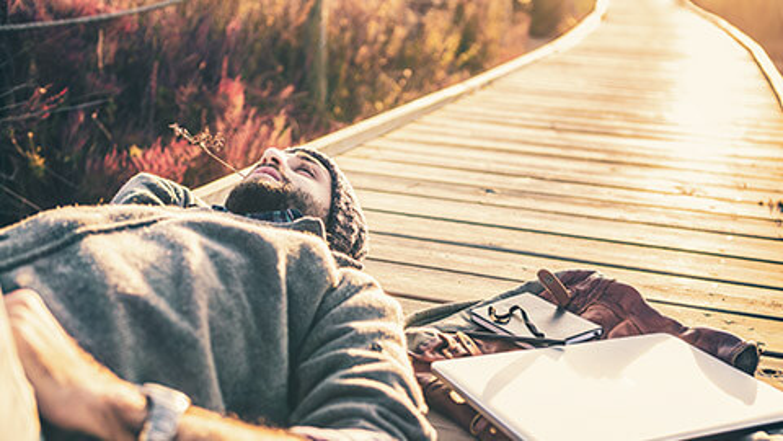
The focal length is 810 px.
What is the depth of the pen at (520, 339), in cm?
219.1
